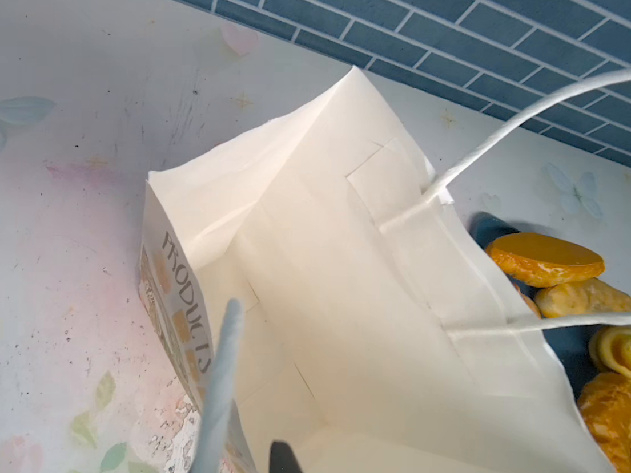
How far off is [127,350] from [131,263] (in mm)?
80

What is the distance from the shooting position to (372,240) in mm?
223

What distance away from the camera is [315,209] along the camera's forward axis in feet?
0.806

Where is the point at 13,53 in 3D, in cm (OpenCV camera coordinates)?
(-33.8, -19.3, 37.3)

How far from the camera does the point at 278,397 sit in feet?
1.256

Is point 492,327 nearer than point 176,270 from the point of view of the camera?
No

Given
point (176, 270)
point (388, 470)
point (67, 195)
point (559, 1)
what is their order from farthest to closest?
1. point (559, 1)
2. point (67, 195)
3. point (388, 470)
4. point (176, 270)

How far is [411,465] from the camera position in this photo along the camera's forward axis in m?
0.271

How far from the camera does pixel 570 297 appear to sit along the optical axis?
0.565 meters

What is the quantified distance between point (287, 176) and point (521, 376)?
6.10 inches

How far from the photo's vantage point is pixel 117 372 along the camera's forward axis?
1.091ft

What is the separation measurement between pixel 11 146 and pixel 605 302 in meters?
0.736

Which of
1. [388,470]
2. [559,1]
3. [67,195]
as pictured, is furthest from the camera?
[559,1]

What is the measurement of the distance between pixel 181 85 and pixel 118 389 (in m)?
0.333

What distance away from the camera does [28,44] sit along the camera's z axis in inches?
15.10

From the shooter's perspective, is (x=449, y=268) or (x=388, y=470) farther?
(x=388, y=470)

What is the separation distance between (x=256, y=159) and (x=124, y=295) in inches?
9.56

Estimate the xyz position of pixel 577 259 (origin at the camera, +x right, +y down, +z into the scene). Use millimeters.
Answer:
(316, 27, 553)

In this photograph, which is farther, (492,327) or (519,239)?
(519,239)

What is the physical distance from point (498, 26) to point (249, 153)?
0.520 meters

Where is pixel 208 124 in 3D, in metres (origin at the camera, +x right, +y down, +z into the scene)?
(-0.135, -0.128, 0.455)

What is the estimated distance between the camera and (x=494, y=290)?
7.34 inches

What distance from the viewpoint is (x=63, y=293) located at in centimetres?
33.0
